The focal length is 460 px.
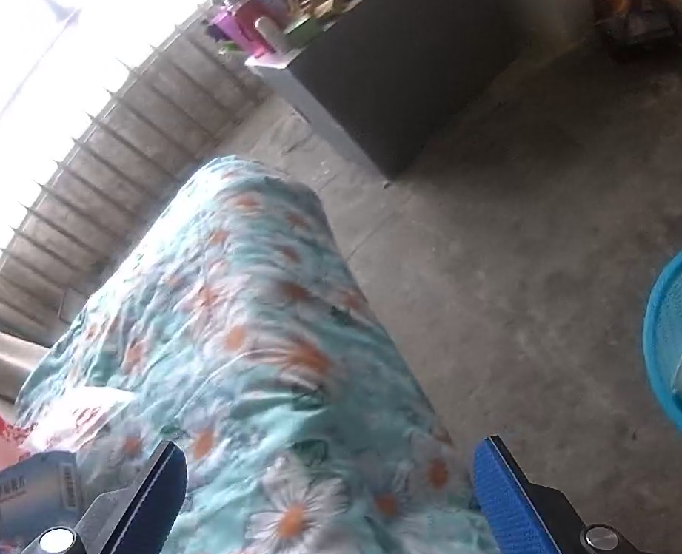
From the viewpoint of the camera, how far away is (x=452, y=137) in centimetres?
109.6

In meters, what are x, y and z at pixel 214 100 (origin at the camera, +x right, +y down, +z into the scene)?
(-0.640, -0.923, 2.171)

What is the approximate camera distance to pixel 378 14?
0.91 metres

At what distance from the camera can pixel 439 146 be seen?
1.10m

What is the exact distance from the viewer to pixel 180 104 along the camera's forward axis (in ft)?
6.92

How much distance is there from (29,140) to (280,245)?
222.9cm

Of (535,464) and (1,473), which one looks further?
(535,464)

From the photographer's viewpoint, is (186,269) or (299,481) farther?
(186,269)

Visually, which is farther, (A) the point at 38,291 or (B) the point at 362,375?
(A) the point at 38,291

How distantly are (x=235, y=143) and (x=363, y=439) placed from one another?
204.0 centimetres

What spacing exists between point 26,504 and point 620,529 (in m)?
0.68

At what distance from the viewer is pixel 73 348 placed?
54.4cm

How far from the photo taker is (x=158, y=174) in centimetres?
225.6

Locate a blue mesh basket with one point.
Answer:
[681,319]

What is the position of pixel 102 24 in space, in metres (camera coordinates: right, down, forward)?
(-1.119, -1.256, 1.731)

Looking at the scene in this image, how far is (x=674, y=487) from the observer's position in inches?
16.75

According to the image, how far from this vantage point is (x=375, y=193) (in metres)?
1.16

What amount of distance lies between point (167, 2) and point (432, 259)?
1.88 metres
